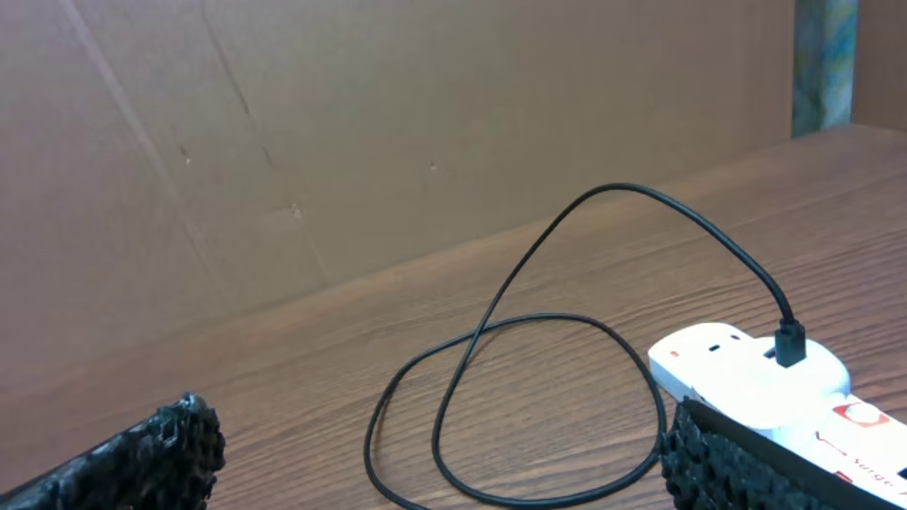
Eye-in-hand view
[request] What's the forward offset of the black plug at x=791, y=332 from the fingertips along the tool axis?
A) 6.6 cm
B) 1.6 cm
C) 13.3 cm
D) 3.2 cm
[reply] C)
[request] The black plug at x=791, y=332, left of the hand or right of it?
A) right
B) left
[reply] A)
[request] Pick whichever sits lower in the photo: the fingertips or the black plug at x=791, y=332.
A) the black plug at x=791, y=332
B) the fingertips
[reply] B)
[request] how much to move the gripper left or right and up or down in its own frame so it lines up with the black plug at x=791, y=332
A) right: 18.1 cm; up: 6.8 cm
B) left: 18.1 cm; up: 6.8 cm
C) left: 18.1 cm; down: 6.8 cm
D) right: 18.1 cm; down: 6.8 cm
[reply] D)
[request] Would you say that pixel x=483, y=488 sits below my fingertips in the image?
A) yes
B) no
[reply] A)
